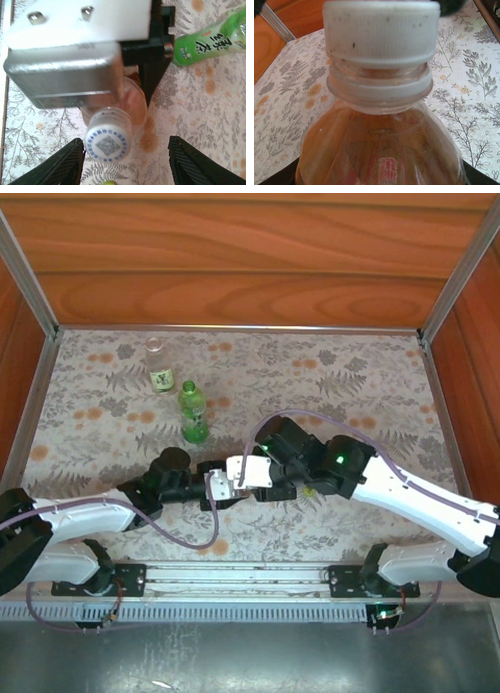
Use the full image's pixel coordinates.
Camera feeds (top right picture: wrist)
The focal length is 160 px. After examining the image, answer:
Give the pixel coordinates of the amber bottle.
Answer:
[379, 158]

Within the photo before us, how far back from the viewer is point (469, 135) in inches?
7.65

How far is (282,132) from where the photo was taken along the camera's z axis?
0.336 metres

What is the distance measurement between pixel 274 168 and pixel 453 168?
32.5 centimetres

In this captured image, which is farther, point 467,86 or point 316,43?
point 316,43

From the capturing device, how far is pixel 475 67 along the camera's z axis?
0.251 meters

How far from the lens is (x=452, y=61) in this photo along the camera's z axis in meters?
0.278

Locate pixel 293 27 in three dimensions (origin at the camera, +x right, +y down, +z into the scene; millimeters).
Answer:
(-383, -296, 721)

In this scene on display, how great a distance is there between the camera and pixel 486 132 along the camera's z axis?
190 mm

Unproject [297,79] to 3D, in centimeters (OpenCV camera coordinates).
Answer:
(-23.2, -3.9, 46.1)

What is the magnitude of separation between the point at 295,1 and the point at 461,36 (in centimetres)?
63.6

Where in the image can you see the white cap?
[381, 30]

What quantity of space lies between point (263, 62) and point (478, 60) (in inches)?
29.58

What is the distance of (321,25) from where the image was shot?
689 mm

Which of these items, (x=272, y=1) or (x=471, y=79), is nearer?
(x=471, y=79)

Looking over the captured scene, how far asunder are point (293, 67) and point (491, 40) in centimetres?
53.9

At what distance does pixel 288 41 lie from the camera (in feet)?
2.473

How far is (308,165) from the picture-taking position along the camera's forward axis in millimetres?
65

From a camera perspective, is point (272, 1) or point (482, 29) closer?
point (482, 29)
